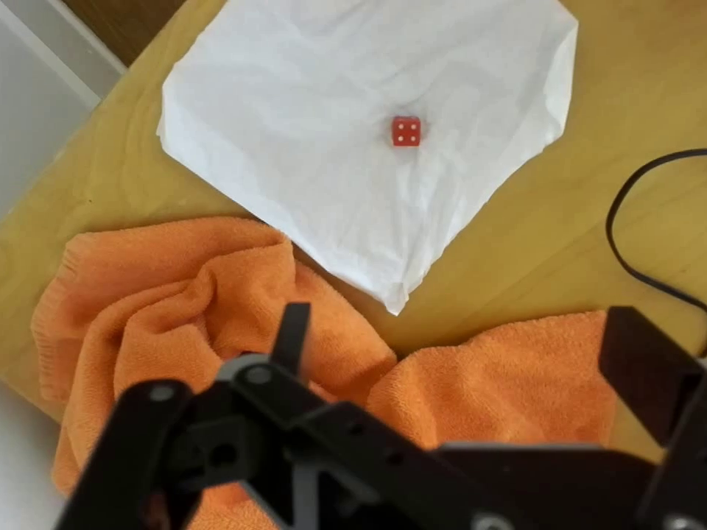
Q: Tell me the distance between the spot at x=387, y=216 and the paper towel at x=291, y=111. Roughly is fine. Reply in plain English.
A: The distance is about 87 mm.
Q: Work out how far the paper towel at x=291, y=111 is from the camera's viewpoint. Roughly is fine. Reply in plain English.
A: Roughly 321 mm from the viewpoint.
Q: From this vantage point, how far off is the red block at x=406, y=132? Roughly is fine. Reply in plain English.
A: I'd say 317 mm.
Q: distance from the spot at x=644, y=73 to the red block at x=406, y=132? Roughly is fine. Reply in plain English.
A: It comes to 140 mm.
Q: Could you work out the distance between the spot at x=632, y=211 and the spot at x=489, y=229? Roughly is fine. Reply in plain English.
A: Estimated: 89 mm.
